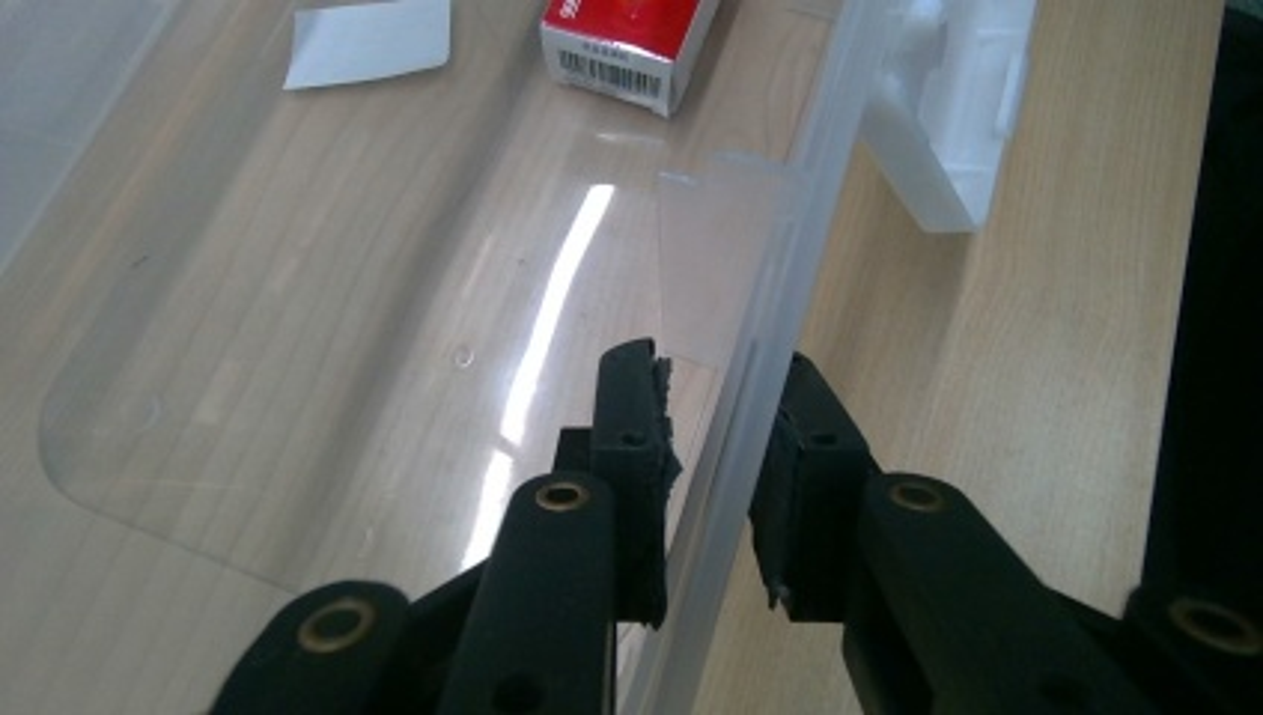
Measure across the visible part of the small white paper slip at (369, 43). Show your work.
True size ≈ 5.0 cm
Edge pixels: (293, 50), (447, 36)
Size in pixels = √((447 − 293)² + (50 − 36)²) = 155 px
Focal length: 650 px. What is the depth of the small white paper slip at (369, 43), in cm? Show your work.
Distance = focal length × true size / size in pixels = 650 × 5.0 / 155 = 21.0 cm
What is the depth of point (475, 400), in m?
0.173
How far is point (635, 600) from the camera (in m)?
0.078
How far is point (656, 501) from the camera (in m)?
0.078
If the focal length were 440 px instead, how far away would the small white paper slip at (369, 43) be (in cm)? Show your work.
Distance = focal length × true size / size in pixels = 440 × 5.0 / 155 = 14.2 cm
